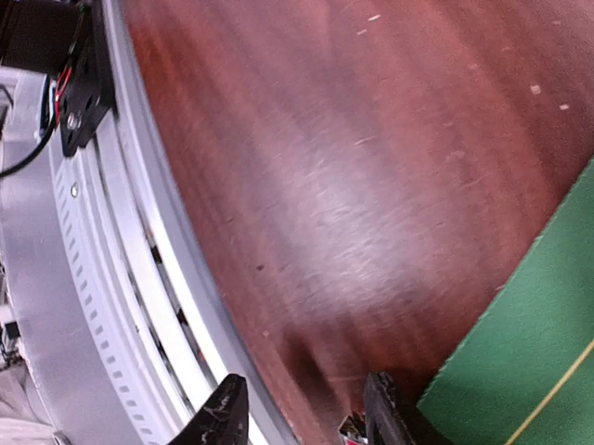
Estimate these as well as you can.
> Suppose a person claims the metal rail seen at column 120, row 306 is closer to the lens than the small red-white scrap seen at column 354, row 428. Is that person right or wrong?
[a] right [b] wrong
[b]
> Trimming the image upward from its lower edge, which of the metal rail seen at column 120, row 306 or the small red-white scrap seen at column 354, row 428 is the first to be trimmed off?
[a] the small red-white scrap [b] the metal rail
[a]
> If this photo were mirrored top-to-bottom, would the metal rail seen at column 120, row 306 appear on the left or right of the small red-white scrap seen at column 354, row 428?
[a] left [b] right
[a]
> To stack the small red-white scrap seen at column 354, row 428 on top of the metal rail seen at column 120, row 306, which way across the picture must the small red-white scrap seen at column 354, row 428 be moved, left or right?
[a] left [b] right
[a]
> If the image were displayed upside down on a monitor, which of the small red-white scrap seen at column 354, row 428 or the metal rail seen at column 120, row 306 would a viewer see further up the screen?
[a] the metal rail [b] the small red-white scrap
[b]
